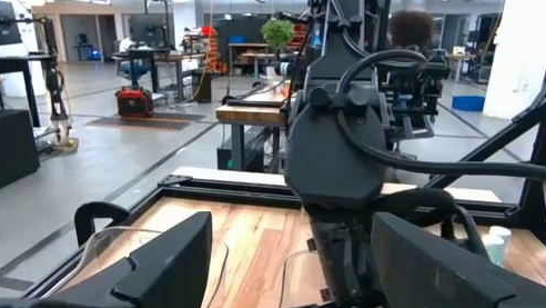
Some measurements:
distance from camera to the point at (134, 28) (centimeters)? ~481.6 cm
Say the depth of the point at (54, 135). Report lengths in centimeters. ~369.0 cm
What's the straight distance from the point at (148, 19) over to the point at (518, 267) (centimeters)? ~509.0 cm
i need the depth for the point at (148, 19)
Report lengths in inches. ~188.4 in
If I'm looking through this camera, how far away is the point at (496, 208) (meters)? ~0.699 m
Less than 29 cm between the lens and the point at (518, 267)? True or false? false
